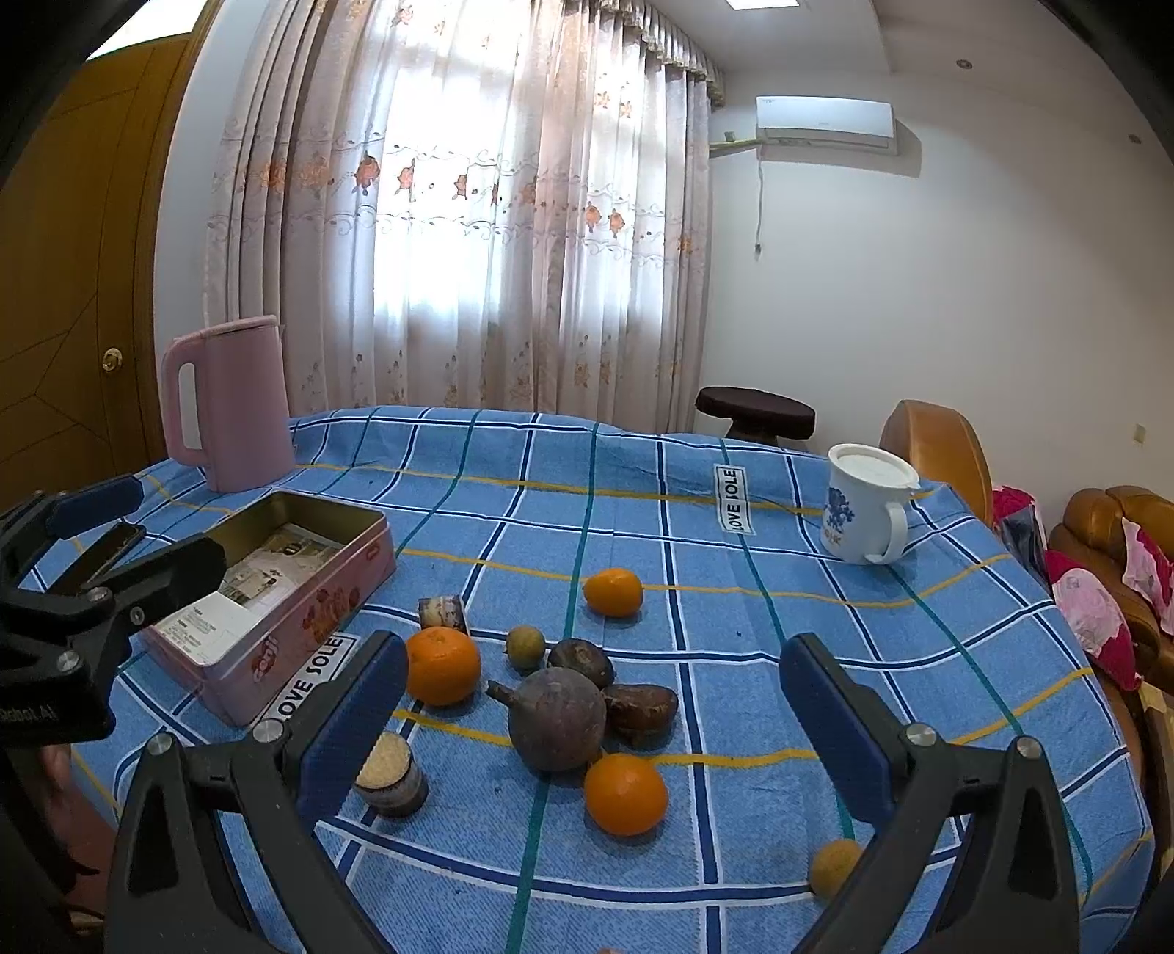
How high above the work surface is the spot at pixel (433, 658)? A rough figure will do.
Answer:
roughly 3 cm
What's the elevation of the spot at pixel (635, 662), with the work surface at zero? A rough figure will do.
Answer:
roughly 0 cm
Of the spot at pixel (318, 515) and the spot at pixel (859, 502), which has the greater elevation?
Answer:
the spot at pixel (859, 502)
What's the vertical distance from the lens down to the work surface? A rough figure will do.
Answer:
roughly 20 cm
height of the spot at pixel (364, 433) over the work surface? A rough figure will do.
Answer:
roughly 4 cm
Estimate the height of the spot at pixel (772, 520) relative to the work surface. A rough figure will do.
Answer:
roughly 0 cm
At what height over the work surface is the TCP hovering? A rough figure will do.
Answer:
roughly 11 cm
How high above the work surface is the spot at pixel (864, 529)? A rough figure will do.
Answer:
roughly 4 cm
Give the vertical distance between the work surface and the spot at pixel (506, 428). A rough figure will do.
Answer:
roughly 5 cm
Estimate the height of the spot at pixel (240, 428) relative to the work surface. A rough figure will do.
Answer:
roughly 8 cm
